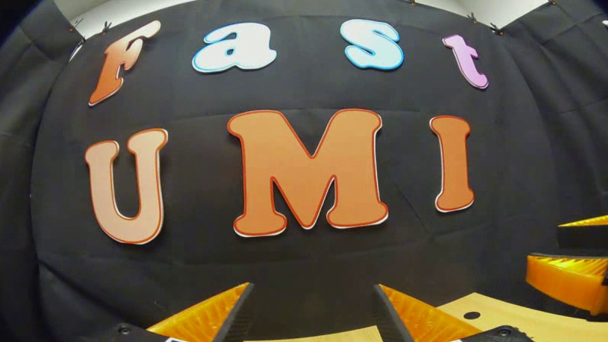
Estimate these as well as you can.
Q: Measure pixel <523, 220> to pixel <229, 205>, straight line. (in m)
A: 1.160 metres or so.
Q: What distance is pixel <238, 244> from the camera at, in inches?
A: The depth is 23.0 inches.
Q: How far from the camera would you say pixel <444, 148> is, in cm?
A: That's 66.3 centimetres.
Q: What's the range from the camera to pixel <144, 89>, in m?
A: Approximately 0.589 metres.
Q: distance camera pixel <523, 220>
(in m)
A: Around 0.710 metres.
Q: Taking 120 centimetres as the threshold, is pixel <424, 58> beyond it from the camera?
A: no
